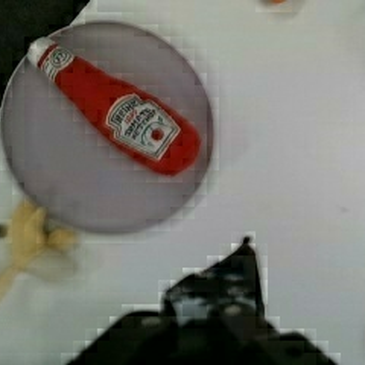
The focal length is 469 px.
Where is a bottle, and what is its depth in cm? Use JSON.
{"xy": [119, 121], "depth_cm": 48.2}
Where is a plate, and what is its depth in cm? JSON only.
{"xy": [78, 189], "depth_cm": 52.9}
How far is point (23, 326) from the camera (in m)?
0.548
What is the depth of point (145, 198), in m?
0.533
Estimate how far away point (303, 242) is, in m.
0.554
